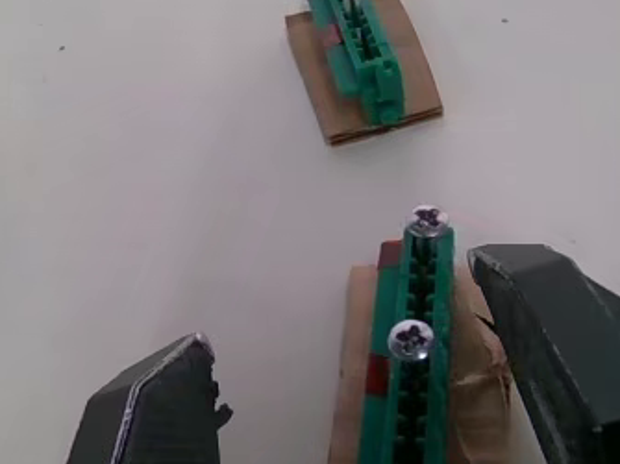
- Camera-wise, the green screw holder at pixel (408,383) or the surface at (148,198), which is closer?
- The green screw holder at pixel (408,383) is in front.
- Camera-wise, the surface at (265,73) or the surface at (254,243), which is closer?
- The surface at (254,243) is in front.
- What's the distance from my viewpoint to the surface at (176,215), in m?
- 0.149 meters or so.
- Depth estimate for the surface at (371,15), please. [m]
- The camera is 0.146 meters from the surface at (371,15).
- Distance, the surface at (254,243) to the green screw holder at pixel (408,383), in m?
- They're about 0.050 meters apart.
- Give the depth of the surface at (12,222) relative to the camera. [m]
- Depth: 0.158 meters.
- Tell me the distance from the viewpoint to the surface at (284,232). [m]
- It's about 0.141 meters away.
